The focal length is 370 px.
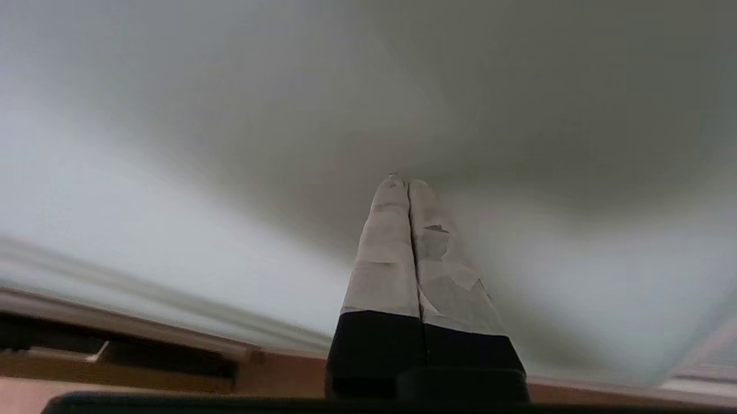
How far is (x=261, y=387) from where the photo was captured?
985 mm

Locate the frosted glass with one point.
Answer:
(230, 115)

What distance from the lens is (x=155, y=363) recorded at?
897mm
